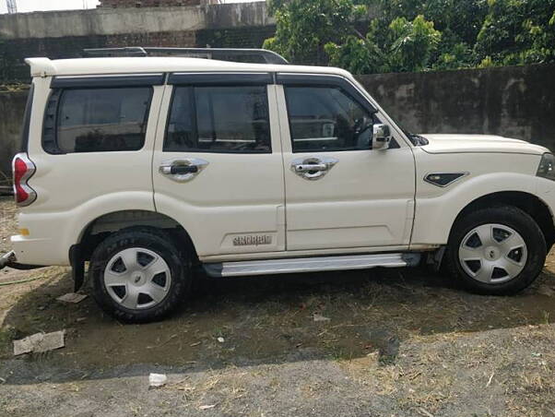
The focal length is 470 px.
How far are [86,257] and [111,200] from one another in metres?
0.66

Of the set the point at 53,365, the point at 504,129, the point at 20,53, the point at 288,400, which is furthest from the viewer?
the point at 20,53

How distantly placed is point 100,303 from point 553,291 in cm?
377

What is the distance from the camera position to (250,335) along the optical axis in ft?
11.7

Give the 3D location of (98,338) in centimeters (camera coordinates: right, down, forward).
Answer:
(-136, 98, 361)

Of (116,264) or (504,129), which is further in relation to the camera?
(504,129)

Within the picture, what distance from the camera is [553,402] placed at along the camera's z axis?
2.65 meters

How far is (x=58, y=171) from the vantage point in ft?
11.4

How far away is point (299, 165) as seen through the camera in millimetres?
3642

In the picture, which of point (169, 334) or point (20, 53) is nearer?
point (169, 334)

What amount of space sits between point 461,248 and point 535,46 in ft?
23.2

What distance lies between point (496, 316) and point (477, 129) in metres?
5.94

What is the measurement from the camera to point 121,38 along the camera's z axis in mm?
11194

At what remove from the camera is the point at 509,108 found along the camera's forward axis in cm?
864

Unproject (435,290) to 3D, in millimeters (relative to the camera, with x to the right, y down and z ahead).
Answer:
(1392, 718, 4170)

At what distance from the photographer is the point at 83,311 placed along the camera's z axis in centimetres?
408

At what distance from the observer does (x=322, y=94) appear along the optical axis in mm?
3772

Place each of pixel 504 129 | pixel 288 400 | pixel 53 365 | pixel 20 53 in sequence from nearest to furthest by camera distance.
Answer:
1. pixel 288 400
2. pixel 53 365
3. pixel 504 129
4. pixel 20 53

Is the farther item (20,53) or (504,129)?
(20,53)

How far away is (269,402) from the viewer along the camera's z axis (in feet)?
9.11

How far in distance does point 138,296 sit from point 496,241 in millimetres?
2898

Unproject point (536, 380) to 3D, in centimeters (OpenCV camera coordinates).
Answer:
(155, 103, 284)

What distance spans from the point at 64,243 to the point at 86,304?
88 cm
